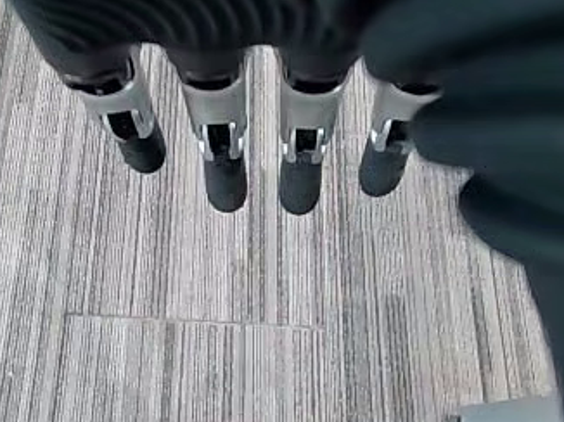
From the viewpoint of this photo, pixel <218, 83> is 5.0 inches away.
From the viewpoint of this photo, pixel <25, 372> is 21.9 inches away.
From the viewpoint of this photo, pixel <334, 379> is 25.1 inches away.
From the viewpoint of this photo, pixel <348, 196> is 29.4 inches away.
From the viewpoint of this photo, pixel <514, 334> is 28.7 inches away.
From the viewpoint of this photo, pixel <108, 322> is 23.5 inches away.
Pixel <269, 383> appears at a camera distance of 24.2 inches.
